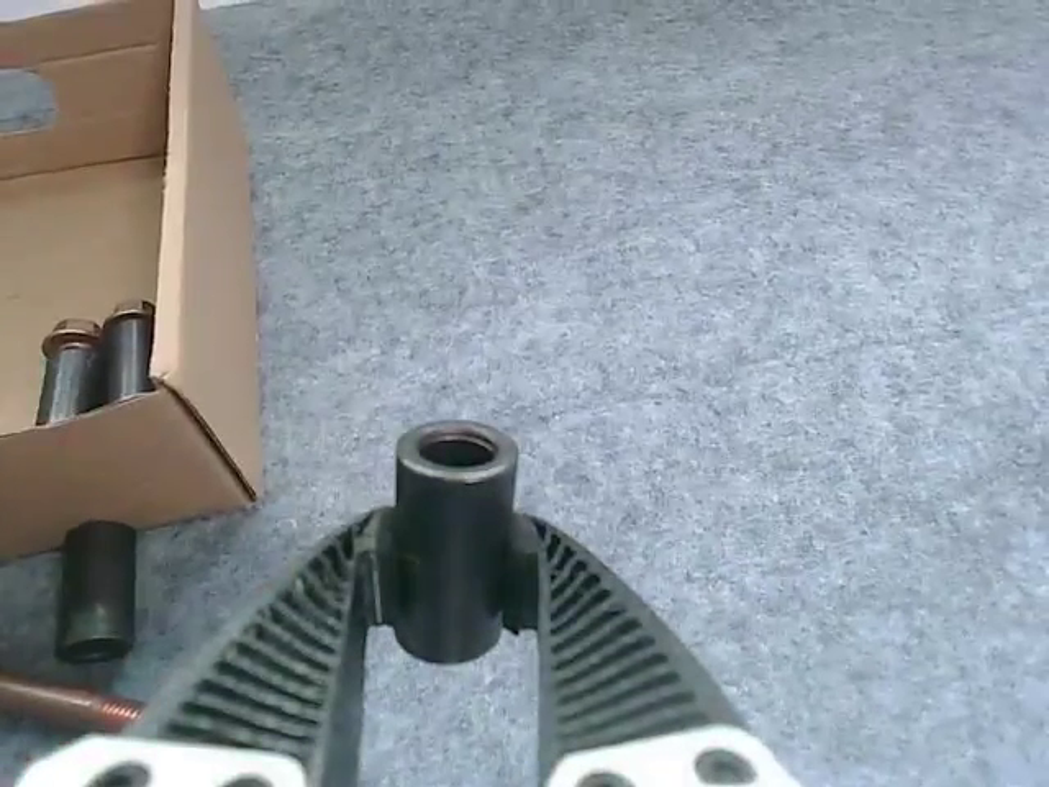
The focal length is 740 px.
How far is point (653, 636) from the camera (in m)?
0.09
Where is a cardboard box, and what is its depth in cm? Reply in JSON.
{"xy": [205, 295], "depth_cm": 21.3}
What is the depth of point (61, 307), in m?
0.27
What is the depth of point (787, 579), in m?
0.21
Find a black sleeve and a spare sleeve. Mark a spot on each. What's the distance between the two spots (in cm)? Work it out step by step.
Black sleeve: at (451, 543), depth ≈ 11.0 cm
Spare sleeve: at (97, 592), depth ≈ 19.6 cm
Gap across the image ≈ 10.8 cm
Depth gap = 19.6 - 11.0 = 8.6 cm
Straight-line distance = sqrt(gap across the image^2 + depth gap^2) = sqrt(10.8^2 + 8.6^2) = 13.8 cm
